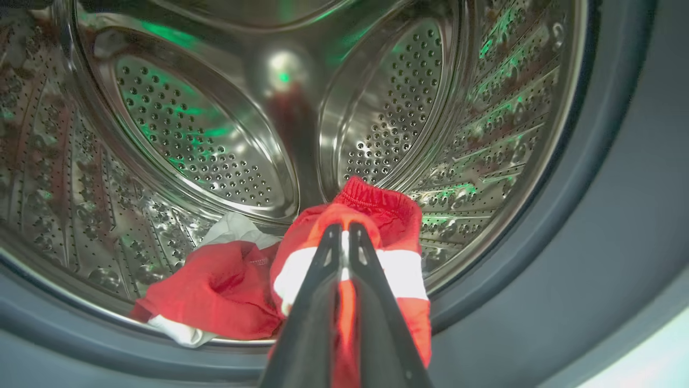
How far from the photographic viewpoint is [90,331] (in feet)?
0.523

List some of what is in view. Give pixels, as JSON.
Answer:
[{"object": "grey rubber seal", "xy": [607, 226]}, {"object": "steel drum", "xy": [204, 140]}]

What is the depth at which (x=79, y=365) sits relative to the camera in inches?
5.72
